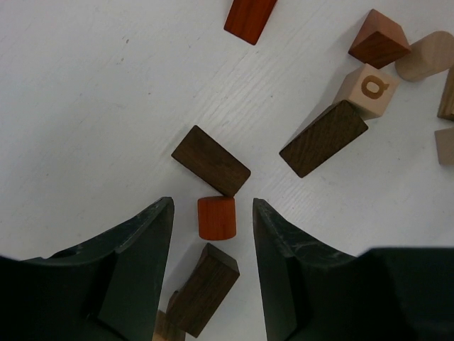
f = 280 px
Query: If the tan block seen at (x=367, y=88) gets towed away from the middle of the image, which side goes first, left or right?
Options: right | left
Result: right
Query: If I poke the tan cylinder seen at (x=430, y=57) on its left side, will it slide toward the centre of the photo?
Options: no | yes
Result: no
